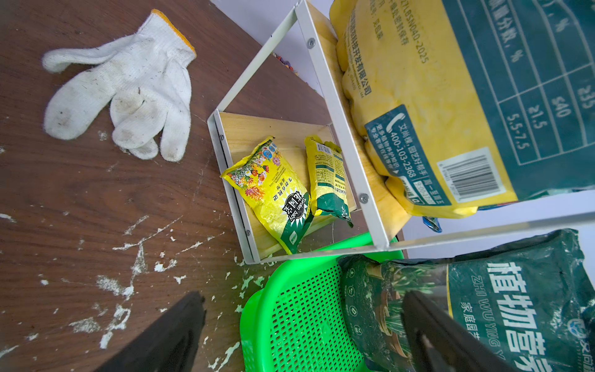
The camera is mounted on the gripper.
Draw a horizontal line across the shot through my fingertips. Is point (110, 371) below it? yes
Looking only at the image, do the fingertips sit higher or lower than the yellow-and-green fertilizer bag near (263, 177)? lower
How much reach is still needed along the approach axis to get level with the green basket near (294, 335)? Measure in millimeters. 114
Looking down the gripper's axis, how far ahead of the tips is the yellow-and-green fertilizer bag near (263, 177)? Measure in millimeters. 188
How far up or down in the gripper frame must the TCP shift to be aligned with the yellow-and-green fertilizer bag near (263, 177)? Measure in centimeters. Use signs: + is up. -3.0
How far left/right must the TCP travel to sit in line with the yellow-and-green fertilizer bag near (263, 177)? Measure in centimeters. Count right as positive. -4.8
